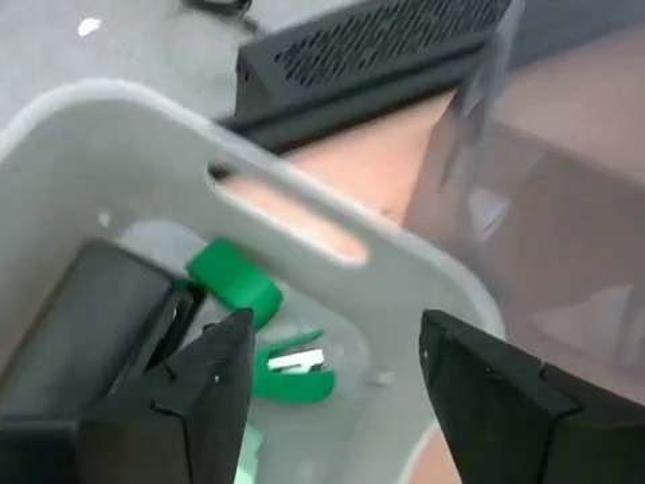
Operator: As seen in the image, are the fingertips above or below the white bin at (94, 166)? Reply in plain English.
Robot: In the image, the fingertips are below the white bin at (94, 166).
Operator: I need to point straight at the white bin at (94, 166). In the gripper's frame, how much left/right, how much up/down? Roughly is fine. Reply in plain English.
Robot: Shift 7 centimetres left and 3 centimetres up.
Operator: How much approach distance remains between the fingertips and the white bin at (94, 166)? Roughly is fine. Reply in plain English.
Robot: Approx. 4 centimetres.
